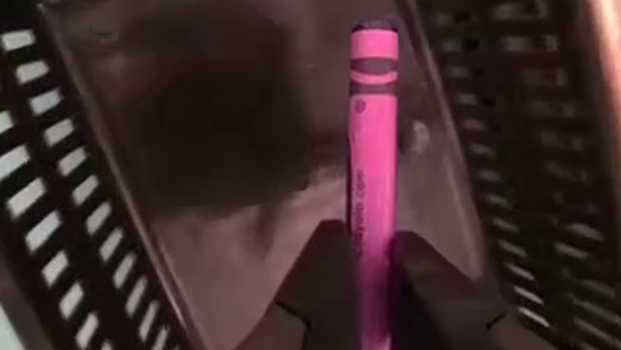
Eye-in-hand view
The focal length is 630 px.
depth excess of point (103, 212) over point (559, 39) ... 1.1 in
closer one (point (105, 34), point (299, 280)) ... point (299, 280)
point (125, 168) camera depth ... 5.9 in
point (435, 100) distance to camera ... 6.5 in
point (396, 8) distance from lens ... 6.1 in
